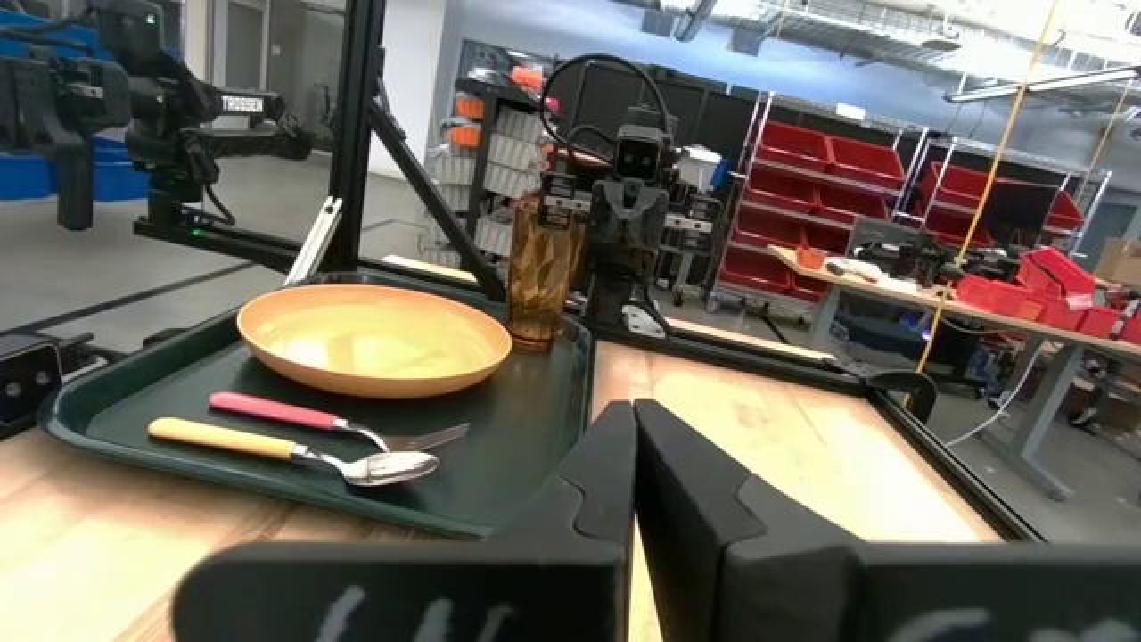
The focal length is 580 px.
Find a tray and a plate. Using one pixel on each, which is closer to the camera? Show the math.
Tray: pixel (107, 386), depth ≈ 39.4 cm
Plate: pixel (373, 339), depth ≈ 59.2 cm
Depths: 39.4 < 59.2
Closer to the camera: tray
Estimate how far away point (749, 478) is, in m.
0.07
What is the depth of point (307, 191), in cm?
398.2
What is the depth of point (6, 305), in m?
2.11
